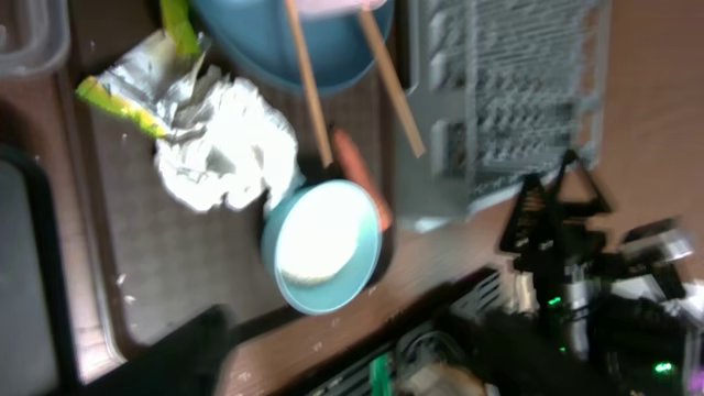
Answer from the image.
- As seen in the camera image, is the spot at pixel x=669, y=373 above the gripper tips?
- nope
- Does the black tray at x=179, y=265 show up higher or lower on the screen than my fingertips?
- higher
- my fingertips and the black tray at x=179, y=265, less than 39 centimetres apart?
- yep
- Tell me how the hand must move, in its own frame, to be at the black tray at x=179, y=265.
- 13.6 centimetres to the left, 9.7 centimetres down, 15.5 centimetres forward
